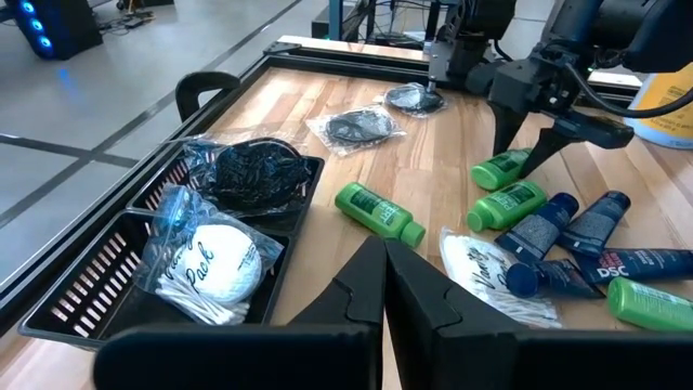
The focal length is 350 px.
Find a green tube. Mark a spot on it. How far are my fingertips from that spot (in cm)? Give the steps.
Where the fingertips would meet: pixel (381, 258), depth: about 11.0 cm
Green tube: pixel (386, 218), depth: about 35.9 cm
Forward = object depth - fingertip depth = 35.9 - 11.0 = 24.9 cm
Right of the fingertips: about 2.8 cm
Down from the fingertips: about 0.2 cm
Distance = sqrt(forward^2 + right^2 + down^2) = sqrt(24.9^2 + 2.8^2 + 0.2^2) = 25.1 cm
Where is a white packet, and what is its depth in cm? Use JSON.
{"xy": [478, 263], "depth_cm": 30.4}
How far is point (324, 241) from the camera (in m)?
0.364
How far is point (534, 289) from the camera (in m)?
0.284
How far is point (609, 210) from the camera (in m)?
0.378
